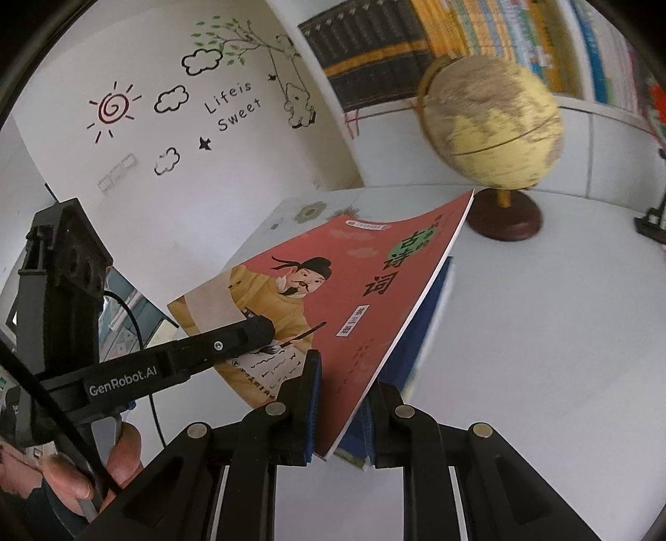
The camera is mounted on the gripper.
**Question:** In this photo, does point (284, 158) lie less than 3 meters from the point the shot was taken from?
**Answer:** Yes

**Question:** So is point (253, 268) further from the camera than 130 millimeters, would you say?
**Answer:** Yes

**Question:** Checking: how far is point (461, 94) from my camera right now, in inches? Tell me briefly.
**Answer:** Measured from the camera, point (461, 94) is 7.2 inches away.

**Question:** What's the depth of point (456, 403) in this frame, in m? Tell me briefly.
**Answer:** Looking through the camera, point (456, 403) is about 0.219 meters away.

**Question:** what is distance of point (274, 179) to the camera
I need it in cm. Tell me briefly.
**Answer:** From the lens, point (274, 179) is about 163.7 centimeters away.

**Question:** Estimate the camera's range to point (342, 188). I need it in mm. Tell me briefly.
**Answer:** The estimated depth of point (342, 188) from the camera is 2250 millimeters.

